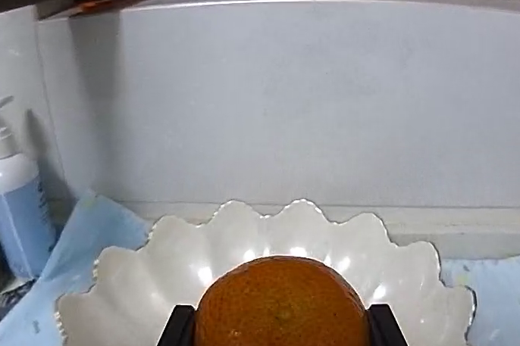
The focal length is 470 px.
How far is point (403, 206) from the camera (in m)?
0.423
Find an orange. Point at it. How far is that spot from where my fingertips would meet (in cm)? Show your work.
Where the fingertips would meet: pixel (285, 319), depth ≈ 12.9 cm
Orange: pixel (280, 326), depth ≈ 9.8 cm
Forward = object depth - fingertip depth = 9.8 - 12.9 = -3.1 cm
Right of the fingertips ≈ -0.1 cm
Down from the fingertips ≈ -0.7 cm
Straight-line distance = √(forward² + right² + down²) = √((-3.1)² + (-0.1)² + (-0.7)²) = 3.2 cm
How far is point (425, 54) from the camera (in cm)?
35.5
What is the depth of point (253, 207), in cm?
43.6
